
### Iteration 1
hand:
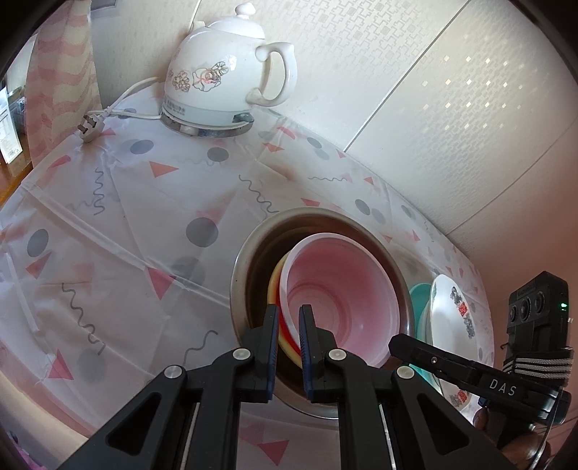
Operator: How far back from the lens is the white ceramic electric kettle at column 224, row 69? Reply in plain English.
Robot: 0.183 m, roughly.

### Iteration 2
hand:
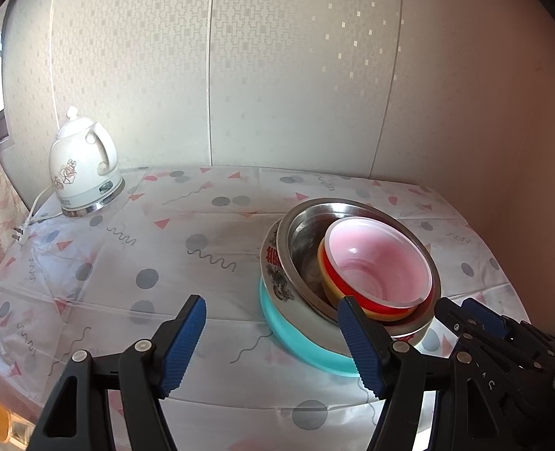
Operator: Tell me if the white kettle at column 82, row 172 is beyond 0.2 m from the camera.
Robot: Yep
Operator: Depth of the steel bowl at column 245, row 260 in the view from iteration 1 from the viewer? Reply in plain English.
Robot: That's 0.142 m.
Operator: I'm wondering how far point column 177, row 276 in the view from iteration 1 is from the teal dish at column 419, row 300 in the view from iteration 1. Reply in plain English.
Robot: Around 0.311 m.
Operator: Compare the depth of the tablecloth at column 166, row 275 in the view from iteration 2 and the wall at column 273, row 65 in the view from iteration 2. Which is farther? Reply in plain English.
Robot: My answer is the wall.
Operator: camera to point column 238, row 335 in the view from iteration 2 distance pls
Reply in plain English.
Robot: About 0.209 m.
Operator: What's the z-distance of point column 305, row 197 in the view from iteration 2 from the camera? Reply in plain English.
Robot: Its depth is about 0.419 m.
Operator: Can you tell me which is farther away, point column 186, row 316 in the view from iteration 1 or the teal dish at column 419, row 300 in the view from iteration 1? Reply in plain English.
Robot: The teal dish at column 419, row 300 in the view from iteration 1 is the more distant one.
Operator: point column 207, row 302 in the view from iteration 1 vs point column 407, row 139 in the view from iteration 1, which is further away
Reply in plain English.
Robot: Point column 407, row 139 in the view from iteration 1 is the more distant one.
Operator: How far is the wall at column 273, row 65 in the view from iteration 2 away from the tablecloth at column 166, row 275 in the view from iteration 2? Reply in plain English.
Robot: Somewhere around 0.413 m.
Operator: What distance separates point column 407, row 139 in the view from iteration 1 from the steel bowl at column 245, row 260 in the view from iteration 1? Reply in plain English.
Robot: My estimate is 0.409 m.
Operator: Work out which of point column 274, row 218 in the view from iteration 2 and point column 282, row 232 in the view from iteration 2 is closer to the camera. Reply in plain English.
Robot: Point column 282, row 232 in the view from iteration 2 is closest.
